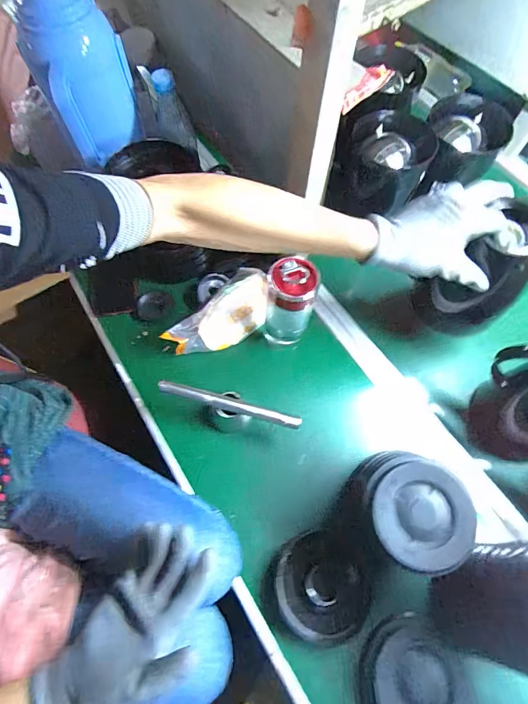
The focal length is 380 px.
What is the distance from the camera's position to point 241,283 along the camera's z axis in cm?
59.7

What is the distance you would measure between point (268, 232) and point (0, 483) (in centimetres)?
42.2

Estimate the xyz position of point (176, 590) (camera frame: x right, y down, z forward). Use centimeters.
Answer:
(-8.3, 22.2, 36.4)

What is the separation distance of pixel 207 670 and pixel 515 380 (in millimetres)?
502

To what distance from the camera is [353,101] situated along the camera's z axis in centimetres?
38.0

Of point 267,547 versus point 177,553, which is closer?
point 177,553

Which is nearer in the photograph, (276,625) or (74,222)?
(74,222)

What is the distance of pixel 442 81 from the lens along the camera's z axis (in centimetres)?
85.3

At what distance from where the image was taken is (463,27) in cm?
79.6

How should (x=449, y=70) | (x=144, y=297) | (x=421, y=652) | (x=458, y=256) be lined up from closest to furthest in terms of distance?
(x=458, y=256), (x=421, y=652), (x=144, y=297), (x=449, y=70)

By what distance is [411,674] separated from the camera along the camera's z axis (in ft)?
1.51

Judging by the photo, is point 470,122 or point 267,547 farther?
point 470,122

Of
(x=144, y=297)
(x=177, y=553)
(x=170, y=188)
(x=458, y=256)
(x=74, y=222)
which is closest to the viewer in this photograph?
(x=74, y=222)

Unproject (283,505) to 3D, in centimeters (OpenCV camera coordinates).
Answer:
(2.6, 21.5, 54.4)

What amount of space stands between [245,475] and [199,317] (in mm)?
245

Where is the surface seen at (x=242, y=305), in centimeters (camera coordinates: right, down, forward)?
(-3.5, -7.6, 60.2)

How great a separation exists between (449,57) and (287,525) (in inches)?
39.49

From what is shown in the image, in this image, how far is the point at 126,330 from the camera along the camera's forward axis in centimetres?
62.5

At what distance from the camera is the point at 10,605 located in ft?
1.36

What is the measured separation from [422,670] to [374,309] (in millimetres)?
486

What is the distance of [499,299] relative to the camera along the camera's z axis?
497 mm

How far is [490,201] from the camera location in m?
0.42

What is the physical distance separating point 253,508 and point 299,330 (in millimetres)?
266
